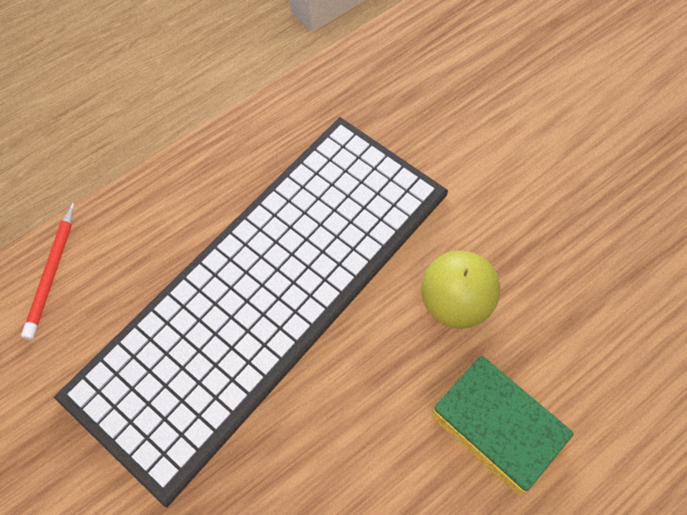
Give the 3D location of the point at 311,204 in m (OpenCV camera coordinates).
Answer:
(-0.029, -0.048, 0.636)

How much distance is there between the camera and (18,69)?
5.813 feet

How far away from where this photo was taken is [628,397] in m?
0.568

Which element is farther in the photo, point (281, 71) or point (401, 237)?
point (281, 71)

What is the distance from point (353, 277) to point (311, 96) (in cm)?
21.1

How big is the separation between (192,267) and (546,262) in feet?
1.022

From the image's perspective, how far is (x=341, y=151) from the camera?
0.656m

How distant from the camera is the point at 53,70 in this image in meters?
1.768

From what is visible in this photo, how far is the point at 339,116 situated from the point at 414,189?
4.33 inches

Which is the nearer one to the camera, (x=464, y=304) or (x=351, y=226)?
(x=464, y=304)

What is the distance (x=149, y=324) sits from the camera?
1.924 ft

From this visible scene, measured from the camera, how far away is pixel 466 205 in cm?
64.7

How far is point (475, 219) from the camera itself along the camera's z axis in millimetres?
641

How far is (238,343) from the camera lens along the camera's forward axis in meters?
0.577

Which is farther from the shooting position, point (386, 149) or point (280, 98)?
point (280, 98)

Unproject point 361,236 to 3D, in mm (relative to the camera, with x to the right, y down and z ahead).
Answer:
(15, -19, 617)

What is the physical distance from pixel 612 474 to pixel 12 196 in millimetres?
1474
